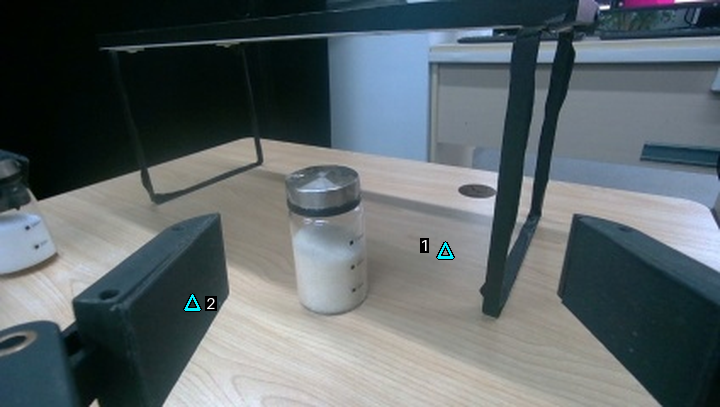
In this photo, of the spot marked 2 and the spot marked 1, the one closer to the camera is the spot marked 2.
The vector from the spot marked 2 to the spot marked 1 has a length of 38 centimeters.
